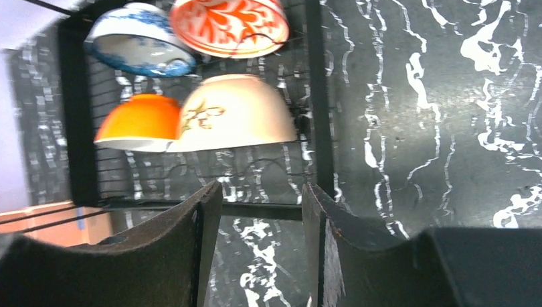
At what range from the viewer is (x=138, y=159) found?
468mm

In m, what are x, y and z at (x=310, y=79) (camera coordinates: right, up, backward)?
(0.039, 0.074, -0.290)

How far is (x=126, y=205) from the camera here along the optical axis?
1.544 ft

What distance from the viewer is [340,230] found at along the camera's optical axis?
0.082 metres

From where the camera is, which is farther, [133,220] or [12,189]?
[12,189]

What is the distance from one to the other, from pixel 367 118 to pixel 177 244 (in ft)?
0.829

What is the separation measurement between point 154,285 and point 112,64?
1.230 feet

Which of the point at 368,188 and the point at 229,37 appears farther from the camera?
the point at 229,37

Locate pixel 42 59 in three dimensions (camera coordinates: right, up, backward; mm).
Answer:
(-470, 192, -597)

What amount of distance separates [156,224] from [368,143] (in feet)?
0.809

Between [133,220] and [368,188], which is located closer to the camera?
[368,188]

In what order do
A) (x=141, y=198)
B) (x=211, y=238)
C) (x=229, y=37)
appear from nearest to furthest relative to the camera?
(x=211, y=238) < (x=229, y=37) < (x=141, y=198)

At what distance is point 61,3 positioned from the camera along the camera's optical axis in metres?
0.543

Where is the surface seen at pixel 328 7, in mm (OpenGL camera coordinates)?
(61, 156, -306)

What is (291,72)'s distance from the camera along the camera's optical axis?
0.331m

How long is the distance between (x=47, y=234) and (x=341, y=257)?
58.5cm

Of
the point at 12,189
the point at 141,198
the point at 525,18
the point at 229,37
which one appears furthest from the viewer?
the point at 12,189

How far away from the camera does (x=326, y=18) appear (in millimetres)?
307

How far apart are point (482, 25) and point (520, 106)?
0.076 meters

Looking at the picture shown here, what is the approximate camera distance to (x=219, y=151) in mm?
387

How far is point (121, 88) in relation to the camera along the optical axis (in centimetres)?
47.9

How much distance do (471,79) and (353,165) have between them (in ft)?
0.423

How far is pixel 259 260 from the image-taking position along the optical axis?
0.366 meters
